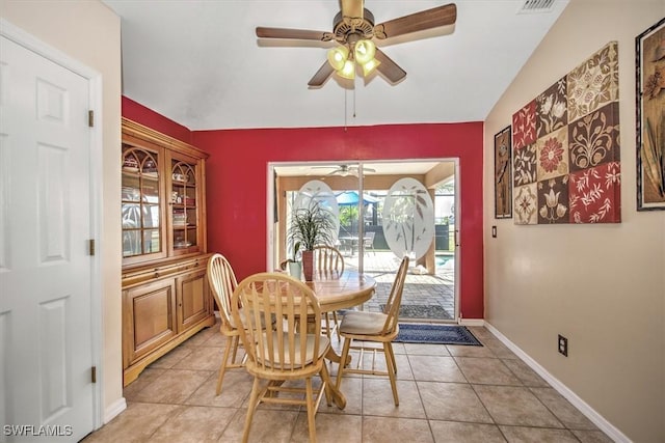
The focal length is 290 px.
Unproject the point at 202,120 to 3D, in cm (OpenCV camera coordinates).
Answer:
(-161, -124, 362)

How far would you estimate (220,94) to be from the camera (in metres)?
3.14

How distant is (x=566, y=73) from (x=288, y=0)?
2032 millimetres

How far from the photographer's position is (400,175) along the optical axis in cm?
374

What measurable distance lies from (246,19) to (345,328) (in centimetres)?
245

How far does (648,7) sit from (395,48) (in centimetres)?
155

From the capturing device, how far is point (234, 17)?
220 cm

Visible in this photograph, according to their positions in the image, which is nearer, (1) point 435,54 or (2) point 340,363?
(2) point 340,363

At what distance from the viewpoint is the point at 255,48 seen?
2.54 metres

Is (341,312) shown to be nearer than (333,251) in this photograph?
No

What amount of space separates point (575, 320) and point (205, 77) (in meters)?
3.66

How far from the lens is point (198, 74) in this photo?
278 cm

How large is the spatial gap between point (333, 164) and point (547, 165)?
88.3 inches

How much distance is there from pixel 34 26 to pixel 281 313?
74.6 inches

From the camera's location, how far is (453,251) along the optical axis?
11.9 feet

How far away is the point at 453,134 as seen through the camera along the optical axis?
11.7 feet

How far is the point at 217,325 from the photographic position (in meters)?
3.52

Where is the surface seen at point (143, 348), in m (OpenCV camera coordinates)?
(-1.55, 1.04, 2.42)

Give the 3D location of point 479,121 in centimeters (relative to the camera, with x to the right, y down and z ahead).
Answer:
(176, -119, 351)

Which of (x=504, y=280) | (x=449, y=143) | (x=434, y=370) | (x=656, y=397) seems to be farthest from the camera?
(x=449, y=143)

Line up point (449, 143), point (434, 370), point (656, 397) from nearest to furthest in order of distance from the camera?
point (656, 397)
point (434, 370)
point (449, 143)

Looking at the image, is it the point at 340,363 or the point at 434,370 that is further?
the point at 434,370

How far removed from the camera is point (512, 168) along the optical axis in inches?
111
